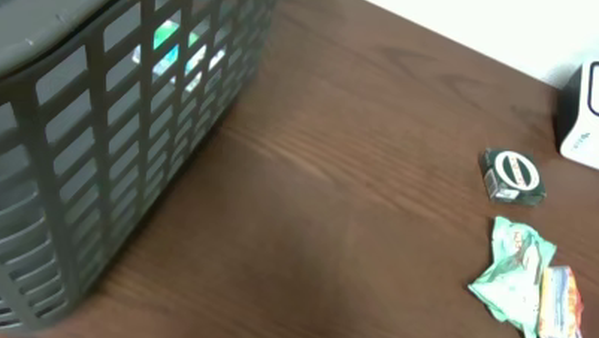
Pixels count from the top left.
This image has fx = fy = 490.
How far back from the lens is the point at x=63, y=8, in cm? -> 17.2
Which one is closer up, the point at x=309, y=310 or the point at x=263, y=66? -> point at x=309, y=310
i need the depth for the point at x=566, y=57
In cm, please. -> 66.0
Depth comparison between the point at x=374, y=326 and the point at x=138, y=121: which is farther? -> point at x=374, y=326
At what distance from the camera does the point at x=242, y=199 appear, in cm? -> 45.8
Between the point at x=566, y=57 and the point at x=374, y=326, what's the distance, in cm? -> 50.6
